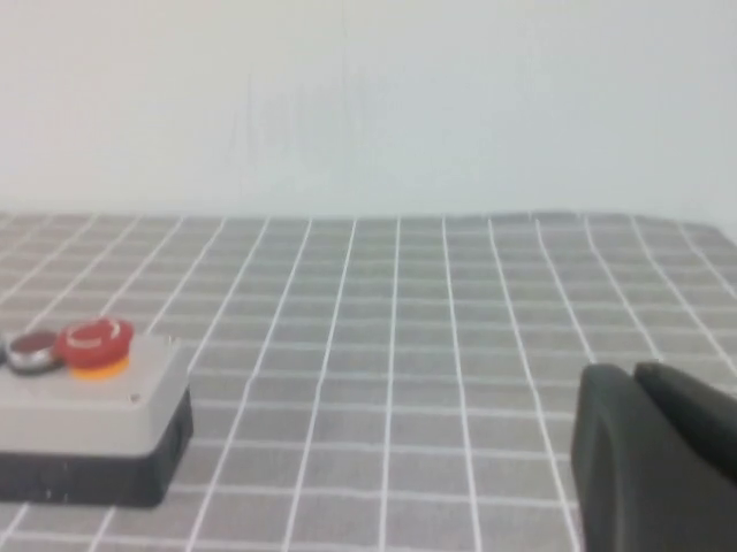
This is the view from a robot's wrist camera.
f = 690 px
<question>What's the depth to the surface at column 229, row 234? Use a full sentence.</question>
<answer>In camera coordinates, the surface at column 229, row 234 has a depth of 746 millimetres.</answer>
<question>Compute the depth of the surface at column 519, row 122 in camera coordinates. Use a full sentence.</question>
<answer>The distance between the lens and the surface at column 519, row 122 is 752 millimetres.</answer>
<question>So how far away from us is the surface at column 136, row 531 in this picture? Use a full sentence.</question>
<answer>The surface at column 136, row 531 has a depth from the camera of 363 millimetres.</answer>
<question>In this image, which is closer: the surface at column 91, row 354 or the surface at column 627, row 31? Use a full sentence.</question>
<answer>In the depth comparison of the surface at column 91, row 354 and the surface at column 627, row 31, the closer one is the surface at column 91, row 354.</answer>
